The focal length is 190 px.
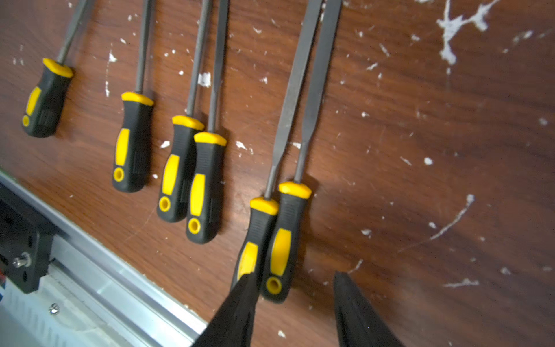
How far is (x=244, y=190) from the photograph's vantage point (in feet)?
0.398

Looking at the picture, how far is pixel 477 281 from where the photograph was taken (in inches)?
3.49

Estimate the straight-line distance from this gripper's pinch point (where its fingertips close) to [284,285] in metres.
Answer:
0.009

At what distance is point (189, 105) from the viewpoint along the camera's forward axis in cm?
12.4

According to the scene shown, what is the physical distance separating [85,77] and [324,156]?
201mm

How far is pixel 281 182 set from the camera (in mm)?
114

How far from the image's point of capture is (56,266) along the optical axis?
18.2 centimetres

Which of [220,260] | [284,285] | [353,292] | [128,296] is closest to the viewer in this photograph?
[353,292]

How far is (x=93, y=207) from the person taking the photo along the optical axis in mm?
163

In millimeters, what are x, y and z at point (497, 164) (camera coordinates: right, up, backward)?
(95, 4, -85)

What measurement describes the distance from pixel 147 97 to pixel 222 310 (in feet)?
0.443

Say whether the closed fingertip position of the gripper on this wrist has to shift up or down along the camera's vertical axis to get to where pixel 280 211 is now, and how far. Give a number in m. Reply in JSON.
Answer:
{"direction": "up", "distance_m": 0.032}

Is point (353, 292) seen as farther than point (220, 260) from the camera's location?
No

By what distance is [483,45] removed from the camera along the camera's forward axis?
85 mm

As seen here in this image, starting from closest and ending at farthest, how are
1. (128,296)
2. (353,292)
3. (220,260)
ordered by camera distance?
1. (353,292)
2. (220,260)
3. (128,296)

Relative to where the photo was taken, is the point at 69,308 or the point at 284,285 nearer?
the point at 284,285

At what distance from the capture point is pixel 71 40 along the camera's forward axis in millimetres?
160

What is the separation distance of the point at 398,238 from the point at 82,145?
24.1cm

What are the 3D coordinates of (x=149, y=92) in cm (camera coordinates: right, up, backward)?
(-9.5, 5.5, -14.0)

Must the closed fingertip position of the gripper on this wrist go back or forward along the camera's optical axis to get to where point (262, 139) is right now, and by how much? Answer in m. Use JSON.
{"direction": "forward", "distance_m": 0.021}

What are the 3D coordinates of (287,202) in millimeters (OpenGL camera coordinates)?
(3, -14, -102)

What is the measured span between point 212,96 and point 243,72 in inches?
0.92

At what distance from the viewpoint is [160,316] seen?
0.148 metres

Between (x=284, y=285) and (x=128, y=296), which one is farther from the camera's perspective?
(x=128, y=296)

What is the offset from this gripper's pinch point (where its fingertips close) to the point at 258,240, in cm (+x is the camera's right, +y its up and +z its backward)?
(-1.7, 1.7, -1.2)

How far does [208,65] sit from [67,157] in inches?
6.12
